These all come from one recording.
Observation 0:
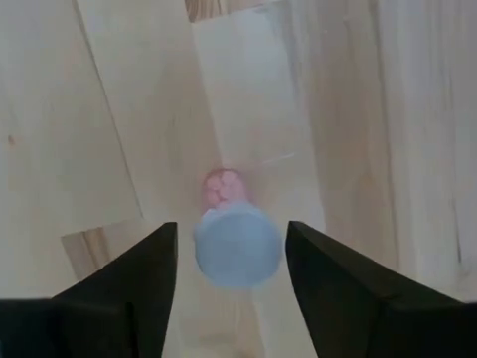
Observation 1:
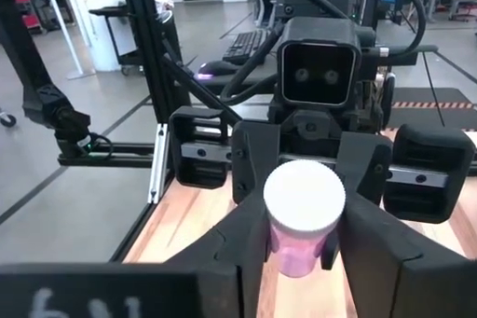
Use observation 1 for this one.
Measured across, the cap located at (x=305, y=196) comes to 0.025 meters.
